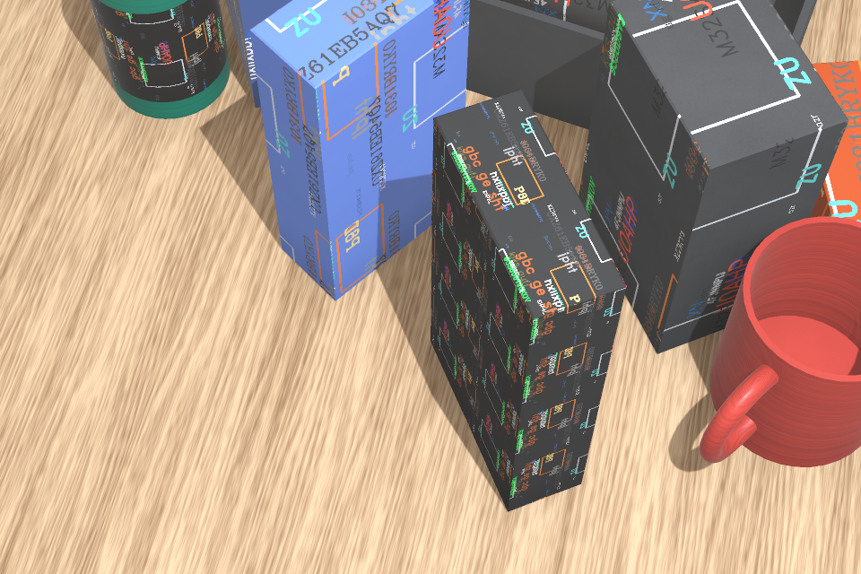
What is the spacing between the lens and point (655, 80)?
655 millimetres

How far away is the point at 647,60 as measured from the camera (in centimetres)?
65.7

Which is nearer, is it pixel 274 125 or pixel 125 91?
pixel 274 125

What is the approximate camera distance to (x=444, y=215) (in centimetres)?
65.2

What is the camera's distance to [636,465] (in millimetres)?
744

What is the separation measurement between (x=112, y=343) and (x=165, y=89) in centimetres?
13.7

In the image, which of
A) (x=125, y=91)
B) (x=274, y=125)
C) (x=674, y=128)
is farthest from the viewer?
(x=125, y=91)

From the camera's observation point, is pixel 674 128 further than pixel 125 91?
No

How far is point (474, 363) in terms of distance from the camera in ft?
2.269

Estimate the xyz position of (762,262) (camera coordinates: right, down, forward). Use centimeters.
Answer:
(14.8, -1.1, 71.3)

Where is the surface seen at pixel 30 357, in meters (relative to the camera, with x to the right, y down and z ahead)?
(-0.192, 0.034, 0.770)

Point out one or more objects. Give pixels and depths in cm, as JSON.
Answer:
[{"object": "mug", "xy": [807, 327], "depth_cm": 77.6}]

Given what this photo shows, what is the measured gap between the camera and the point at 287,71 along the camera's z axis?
64.5 centimetres

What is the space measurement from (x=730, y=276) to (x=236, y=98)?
283 millimetres

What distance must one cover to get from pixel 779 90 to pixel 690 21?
49mm

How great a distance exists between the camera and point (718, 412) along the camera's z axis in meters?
0.680

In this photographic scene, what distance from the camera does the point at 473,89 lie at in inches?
33.35

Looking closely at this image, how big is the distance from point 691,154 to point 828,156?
0.063 metres
